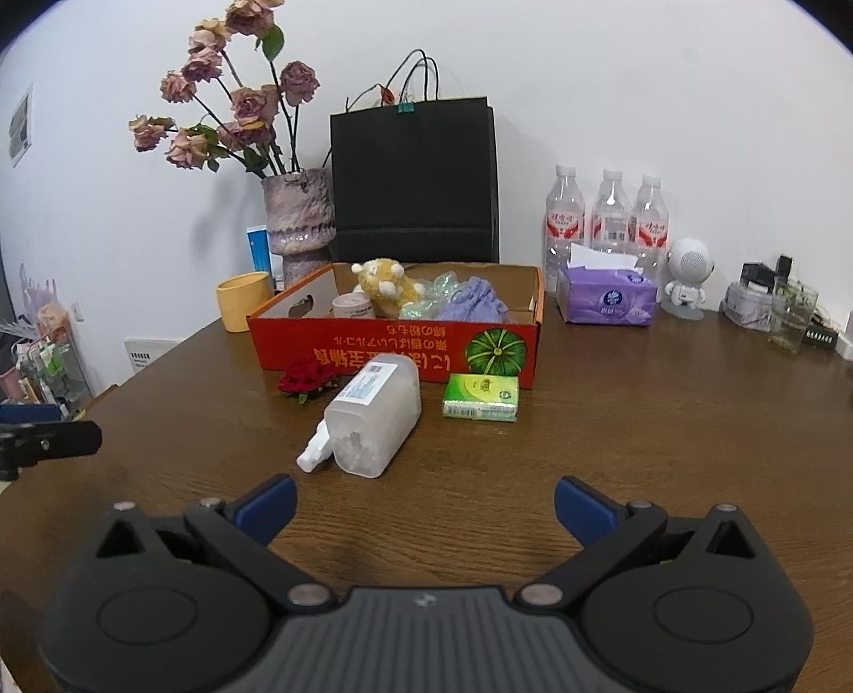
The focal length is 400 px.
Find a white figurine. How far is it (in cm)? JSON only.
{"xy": [688, 277], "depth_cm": 52.8}
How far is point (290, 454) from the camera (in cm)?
32.3
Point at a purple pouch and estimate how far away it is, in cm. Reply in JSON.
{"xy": [475, 304], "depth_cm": 48.7}
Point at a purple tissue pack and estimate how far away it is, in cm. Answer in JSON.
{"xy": [608, 304], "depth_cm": 50.5}
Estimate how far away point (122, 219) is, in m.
0.857
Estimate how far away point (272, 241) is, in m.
0.641
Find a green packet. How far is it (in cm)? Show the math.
Pixel: (481, 404)
Endpoints: (443, 394), (518, 400)
Size in the image = √((518 − 443)² + (400 − 394)²) = 75 px
Physical size ≈ 6.7 cm
Depth = focal length × physical size / size in the image = 400 × 6.7 / 75 = 35.7 cm
